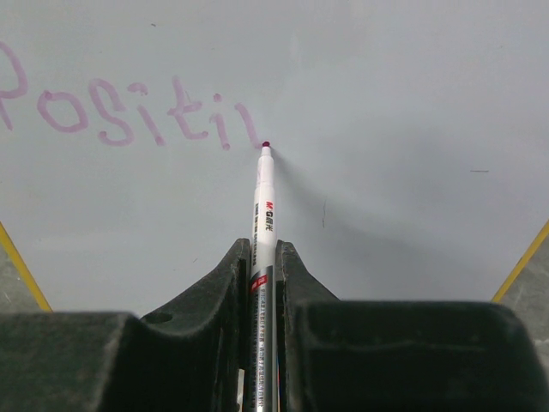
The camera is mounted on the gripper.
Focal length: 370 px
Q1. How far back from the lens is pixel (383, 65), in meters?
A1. 0.164

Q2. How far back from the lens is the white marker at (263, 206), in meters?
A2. 0.155

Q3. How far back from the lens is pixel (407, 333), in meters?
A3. 0.034

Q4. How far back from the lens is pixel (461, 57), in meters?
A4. 0.163

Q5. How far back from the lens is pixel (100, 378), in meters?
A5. 0.035

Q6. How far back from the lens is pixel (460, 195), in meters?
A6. 0.218

